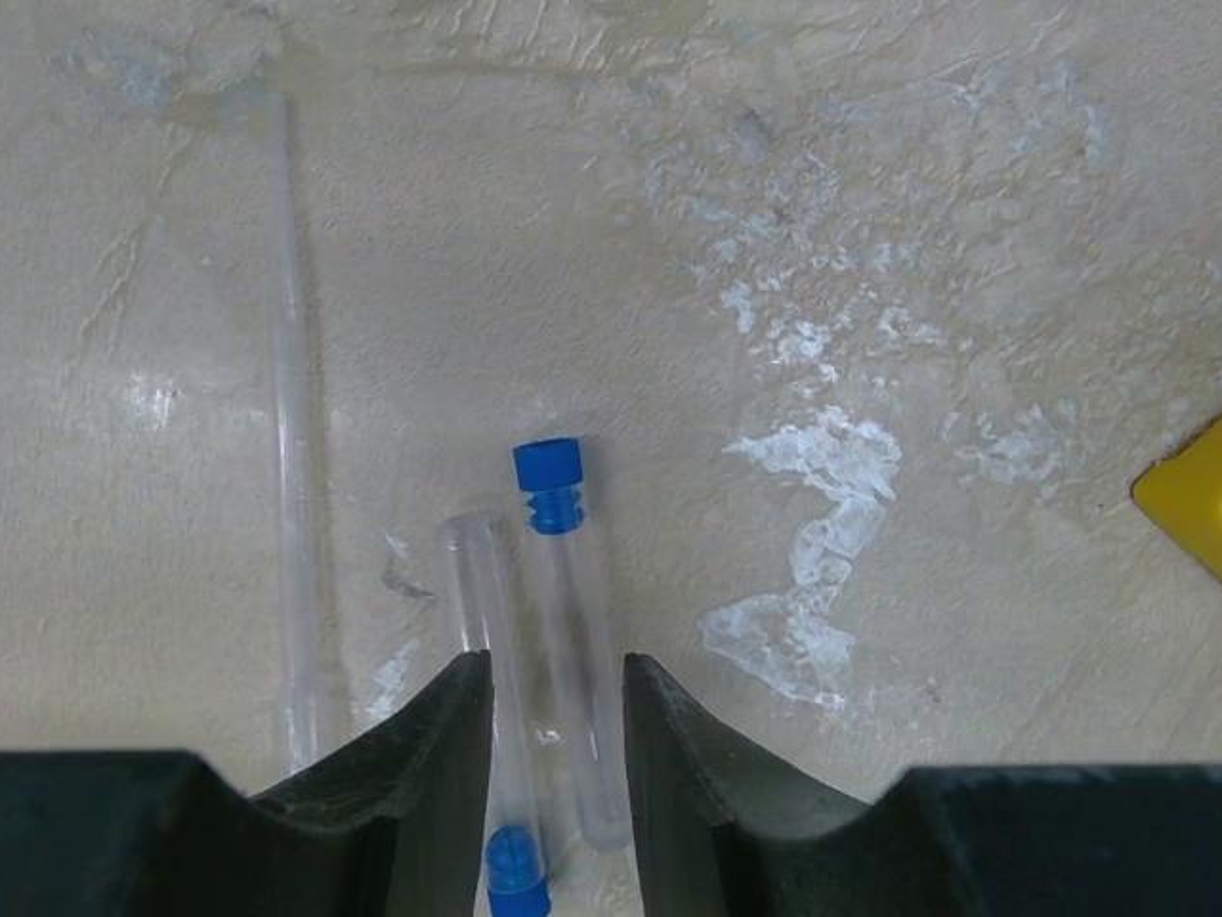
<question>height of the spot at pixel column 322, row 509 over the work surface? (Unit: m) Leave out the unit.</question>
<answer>0.000</answer>
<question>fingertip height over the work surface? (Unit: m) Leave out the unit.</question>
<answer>0.024</answer>
